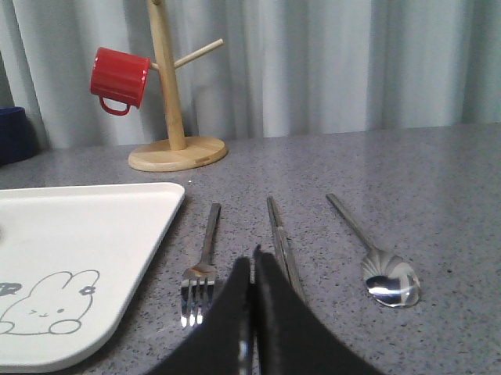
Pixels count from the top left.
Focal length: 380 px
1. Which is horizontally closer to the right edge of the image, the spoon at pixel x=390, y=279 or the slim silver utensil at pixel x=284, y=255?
The spoon.
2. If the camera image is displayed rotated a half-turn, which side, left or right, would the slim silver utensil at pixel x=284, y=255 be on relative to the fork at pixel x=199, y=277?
Left.
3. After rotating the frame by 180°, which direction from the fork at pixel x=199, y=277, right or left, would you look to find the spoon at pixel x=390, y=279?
Left.
